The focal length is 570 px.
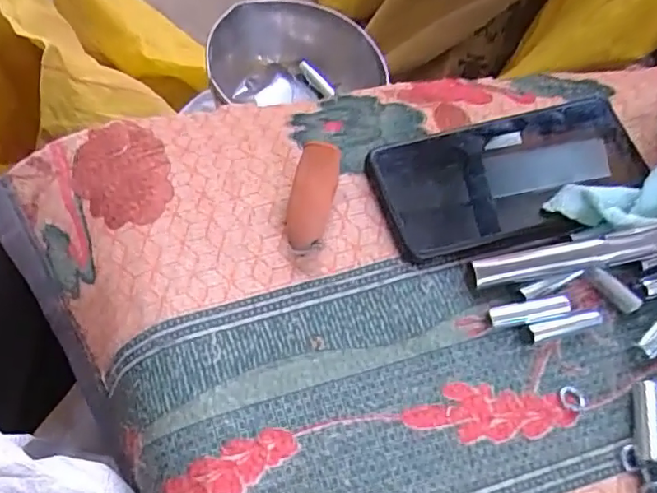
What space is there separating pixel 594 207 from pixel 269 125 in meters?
0.199

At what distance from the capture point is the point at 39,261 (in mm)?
341

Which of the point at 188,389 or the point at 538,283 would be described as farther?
the point at 538,283

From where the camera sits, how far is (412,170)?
13.54 inches

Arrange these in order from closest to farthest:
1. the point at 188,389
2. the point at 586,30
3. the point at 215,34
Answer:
1. the point at 188,389
2. the point at 215,34
3. the point at 586,30

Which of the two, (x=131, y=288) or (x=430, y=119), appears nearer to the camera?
(x=131, y=288)

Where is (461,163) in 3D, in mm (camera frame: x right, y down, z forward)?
(76, -48, 356)

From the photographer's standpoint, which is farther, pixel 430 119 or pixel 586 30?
pixel 586 30

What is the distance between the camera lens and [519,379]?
319 mm

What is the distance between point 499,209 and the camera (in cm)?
34.6

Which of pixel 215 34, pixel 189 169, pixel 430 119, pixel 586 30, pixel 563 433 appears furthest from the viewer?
pixel 586 30

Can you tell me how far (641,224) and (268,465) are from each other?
0.785 feet

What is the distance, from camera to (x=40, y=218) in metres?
0.340

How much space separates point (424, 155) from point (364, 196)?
0.043m

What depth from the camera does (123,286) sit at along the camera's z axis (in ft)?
0.998

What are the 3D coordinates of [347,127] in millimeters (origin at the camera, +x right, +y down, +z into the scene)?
(10, -78, 383)

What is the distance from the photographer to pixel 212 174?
1.120 feet

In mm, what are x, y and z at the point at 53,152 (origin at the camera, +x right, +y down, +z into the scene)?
(-177, -61, 348)

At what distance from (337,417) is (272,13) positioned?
0.320 metres

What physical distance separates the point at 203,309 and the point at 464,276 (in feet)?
0.486

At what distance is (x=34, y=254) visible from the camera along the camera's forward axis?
0.342m

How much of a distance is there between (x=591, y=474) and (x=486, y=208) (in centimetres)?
14.8

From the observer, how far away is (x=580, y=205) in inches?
13.63
